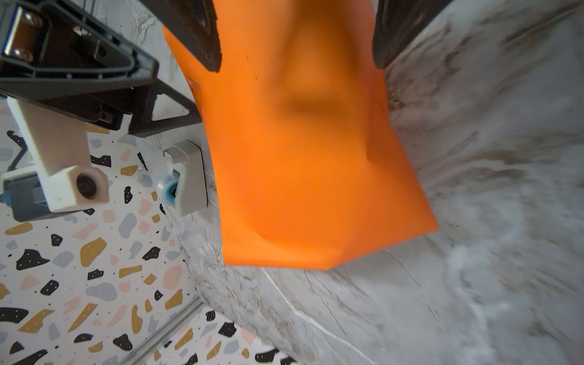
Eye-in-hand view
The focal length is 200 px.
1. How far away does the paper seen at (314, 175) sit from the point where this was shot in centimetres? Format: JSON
{"answer_cm": 12.0}
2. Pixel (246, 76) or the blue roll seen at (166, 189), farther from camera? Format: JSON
{"answer": "blue roll seen at (166, 189)"}
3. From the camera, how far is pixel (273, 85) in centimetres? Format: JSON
{"answer_cm": 11.7}
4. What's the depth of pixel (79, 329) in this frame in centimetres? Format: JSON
{"answer_cm": 46.9}
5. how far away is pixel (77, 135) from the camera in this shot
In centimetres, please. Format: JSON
{"answer_cm": 17.3}
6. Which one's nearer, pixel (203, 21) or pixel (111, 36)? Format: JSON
{"answer": "pixel (203, 21)"}
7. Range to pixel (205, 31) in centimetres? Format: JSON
{"answer_cm": 7.8}
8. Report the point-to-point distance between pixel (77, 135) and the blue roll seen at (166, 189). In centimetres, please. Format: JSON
{"answer_cm": 16.6}
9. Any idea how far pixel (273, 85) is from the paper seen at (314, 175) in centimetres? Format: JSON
{"answer_cm": 5.4}
